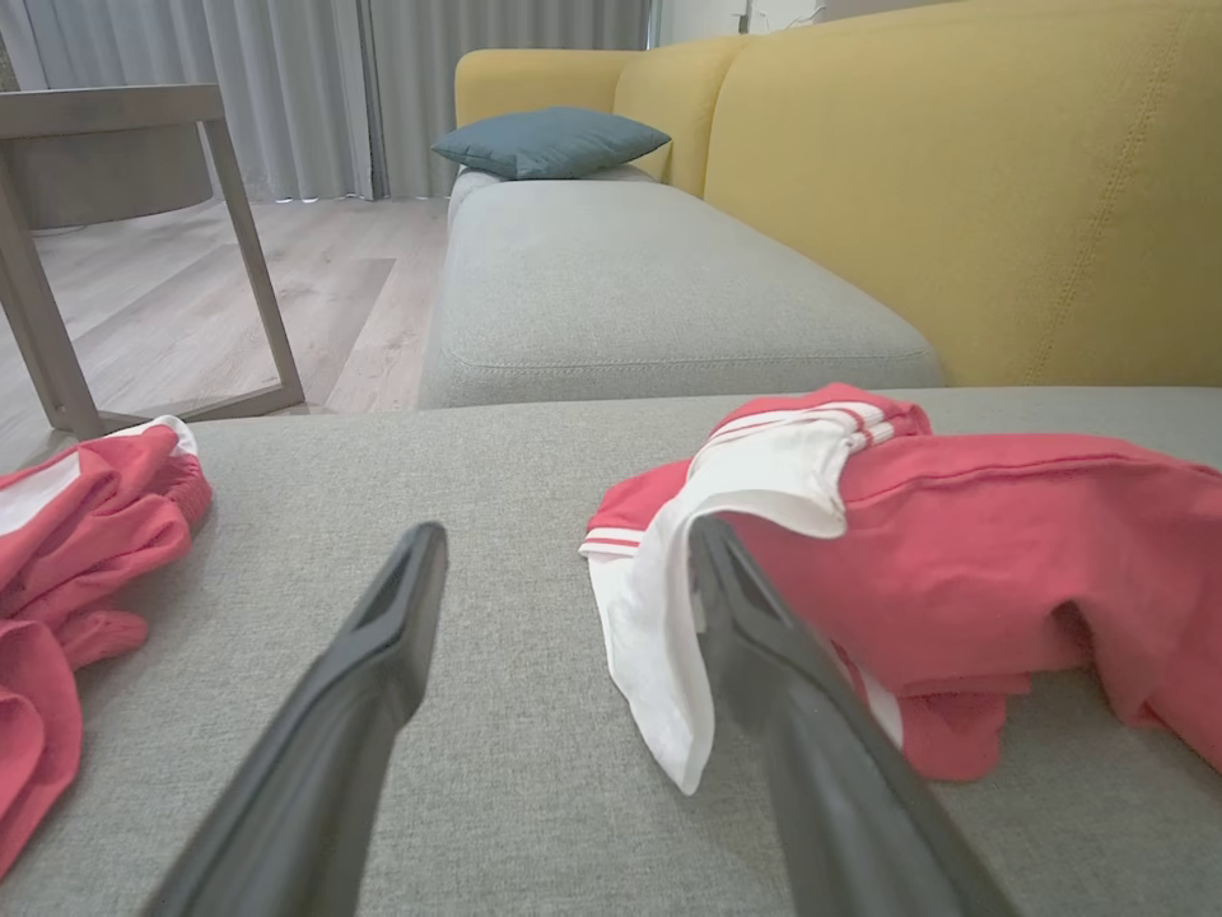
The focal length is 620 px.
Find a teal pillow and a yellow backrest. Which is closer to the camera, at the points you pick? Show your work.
Teal pillow: pixel (556, 142), depth ≈ 155.9 cm
Yellow backrest: pixel (1071, 170), depth ≈ 55.4 cm
Depths: 55.4 < 155.9
Answer: yellow backrest
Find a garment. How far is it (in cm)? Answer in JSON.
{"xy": [1020, 555], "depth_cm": 16.1}
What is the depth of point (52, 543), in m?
0.226
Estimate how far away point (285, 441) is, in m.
0.406
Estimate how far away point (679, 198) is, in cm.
135.6
